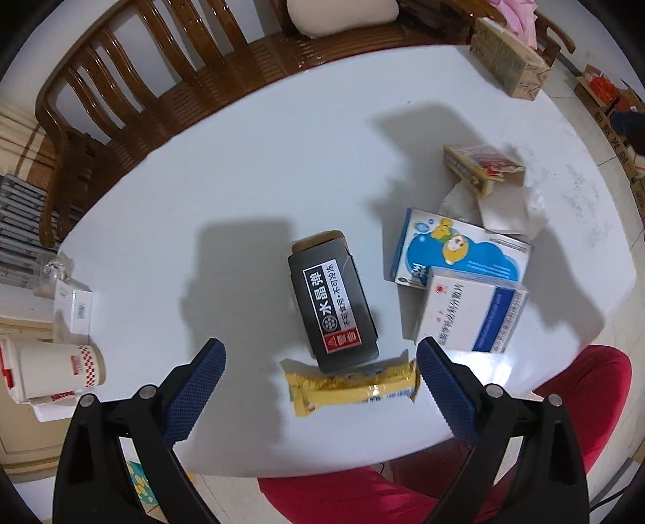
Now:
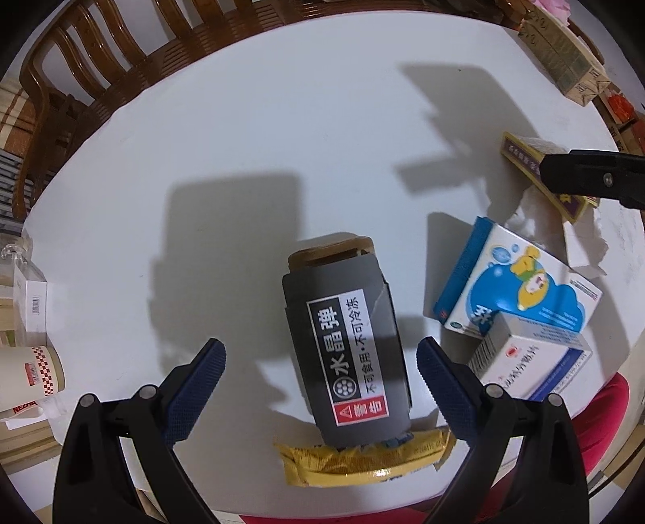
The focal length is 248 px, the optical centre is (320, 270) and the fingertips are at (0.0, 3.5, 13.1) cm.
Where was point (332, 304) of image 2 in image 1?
[318, 269]
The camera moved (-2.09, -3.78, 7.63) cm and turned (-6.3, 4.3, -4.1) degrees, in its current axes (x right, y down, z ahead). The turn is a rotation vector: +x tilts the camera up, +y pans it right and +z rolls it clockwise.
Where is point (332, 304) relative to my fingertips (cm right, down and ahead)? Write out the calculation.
Match in image 1: (318, 269)
Lens distortion: small
Corrected for the turn = (318, 269) rotated by (6.3, -4.3, 4.1) degrees = (300, 241)
Parallax in y = 241 − 304 = -63 px
Pixels from centre = 241 − 270 = -29 px
Depth = (focal length × move down − pixels from centre × move ahead) / parallax = (248 × (-3.78) − (-29) × 7.63) / (-63) = (-937.44 − (-221.27)) / (-63) = -716.17 / (-63) = 11.4 cm
Right of the camera = (x − centre x) × depth / focal length = (332 − 320) × 11.4 / 248 = 0.6 cm
Down from the camera = (y − centre y) × depth / focal length = (304 − 270) × 11.4 / 248 = 1.6 cm
From the fingertips = (right, down, depth) − fingertips = (0.6, 1.6, 11.4) − (0.0, 3.5, 13.1) = (0.6, -1.9, -1.7) cm
If I closed now, would that point be between the fingertips? no
